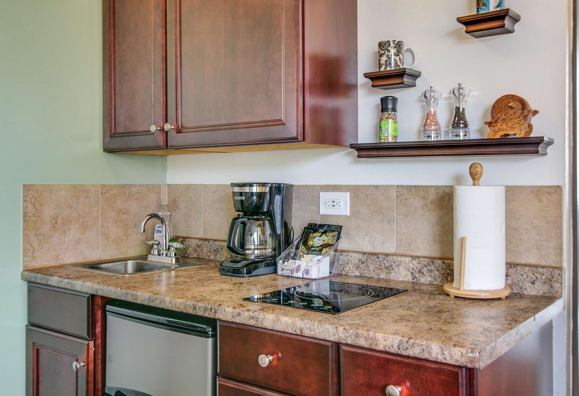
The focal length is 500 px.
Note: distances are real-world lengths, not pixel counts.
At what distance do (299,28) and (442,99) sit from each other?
0.54 metres

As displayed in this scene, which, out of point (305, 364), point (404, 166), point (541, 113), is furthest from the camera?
point (404, 166)

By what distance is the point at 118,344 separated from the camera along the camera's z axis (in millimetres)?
1727

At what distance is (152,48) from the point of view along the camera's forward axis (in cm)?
206

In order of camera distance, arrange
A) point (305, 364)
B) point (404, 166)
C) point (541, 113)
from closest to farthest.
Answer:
point (305, 364) → point (541, 113) → point (404, 166)

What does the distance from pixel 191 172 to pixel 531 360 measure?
1.69 m

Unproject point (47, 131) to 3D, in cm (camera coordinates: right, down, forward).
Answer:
(-100, -27, 207)

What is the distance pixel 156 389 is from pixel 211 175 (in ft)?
3.56

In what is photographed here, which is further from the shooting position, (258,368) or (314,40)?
(314,40)

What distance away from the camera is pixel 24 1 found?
2.00 metres

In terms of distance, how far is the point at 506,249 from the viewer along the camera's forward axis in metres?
1.59

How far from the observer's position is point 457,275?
1.51 m

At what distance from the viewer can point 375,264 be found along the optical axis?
186 centimetres

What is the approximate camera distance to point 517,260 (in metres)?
1.57

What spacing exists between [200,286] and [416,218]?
2.58 ft

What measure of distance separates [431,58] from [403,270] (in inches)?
29.5

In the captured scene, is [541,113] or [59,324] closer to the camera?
[541,113]

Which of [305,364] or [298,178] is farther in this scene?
[298,178]

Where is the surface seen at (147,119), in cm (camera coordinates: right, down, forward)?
(-59, -33, 210)

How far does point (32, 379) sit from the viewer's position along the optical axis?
6.49 ft

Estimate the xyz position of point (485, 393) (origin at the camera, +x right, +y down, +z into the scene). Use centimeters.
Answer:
(43, 42, 108)

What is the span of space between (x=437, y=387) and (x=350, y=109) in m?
1.10

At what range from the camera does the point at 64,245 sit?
7.03 ft
